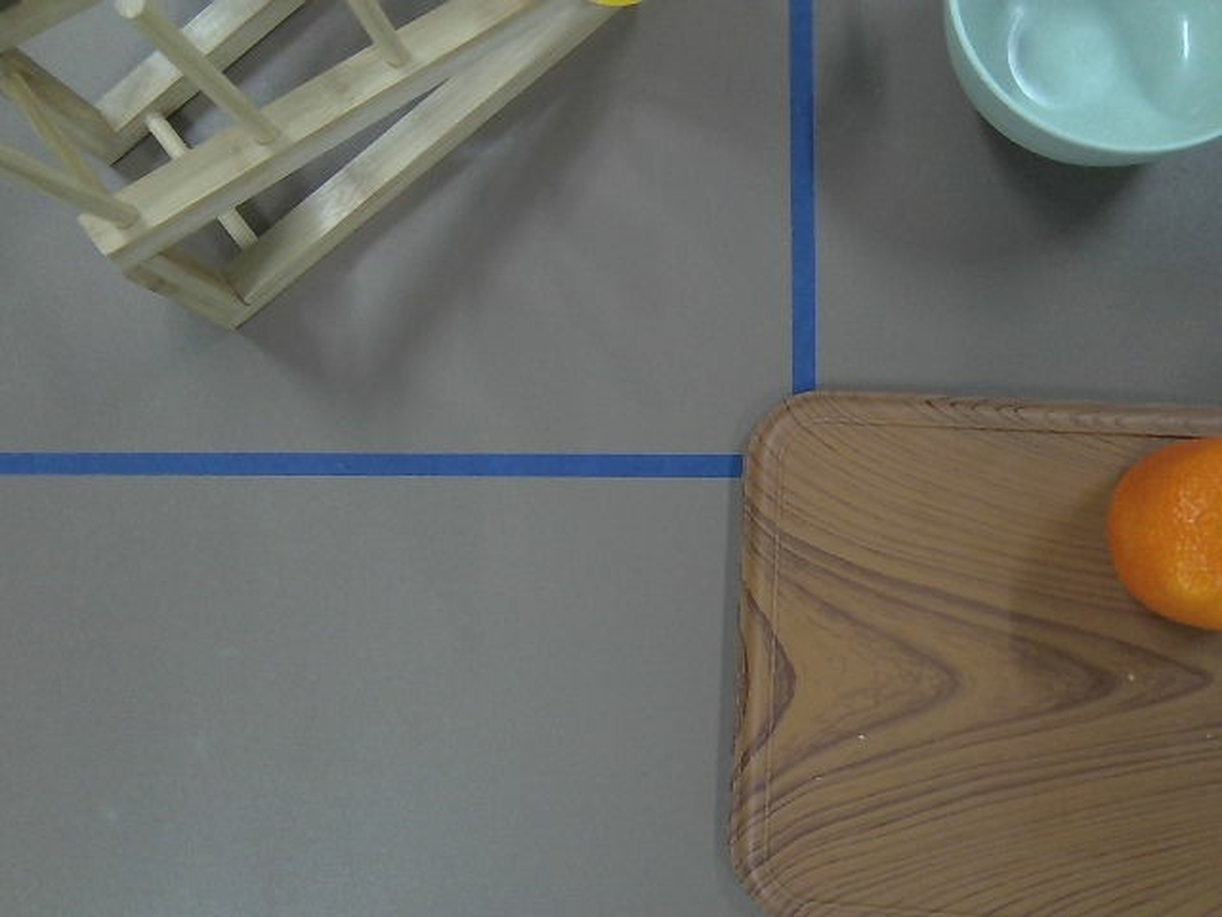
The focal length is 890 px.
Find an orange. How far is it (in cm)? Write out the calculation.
Position in the image: (1167, 535)
Edges: (1163, 447), (1163, 616)
Apparent size = 616 - 447 = 169 px
Actual size ≈ 6.2 cm
Distance = focal length × actual size / apparent size = 890 × 6.2 / 169 = 32.7 cm
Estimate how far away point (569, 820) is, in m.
0.37
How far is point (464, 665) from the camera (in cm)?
37.7
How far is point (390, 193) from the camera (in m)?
0.39
